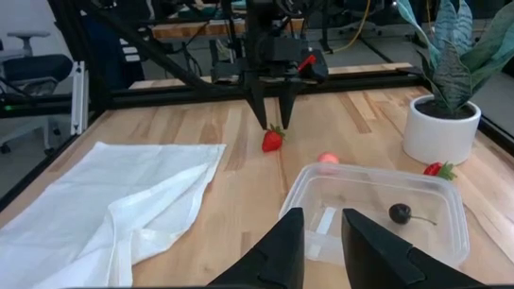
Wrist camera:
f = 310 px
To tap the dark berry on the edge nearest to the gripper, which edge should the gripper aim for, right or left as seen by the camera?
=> Left
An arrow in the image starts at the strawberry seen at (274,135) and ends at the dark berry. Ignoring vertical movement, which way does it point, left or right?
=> Right
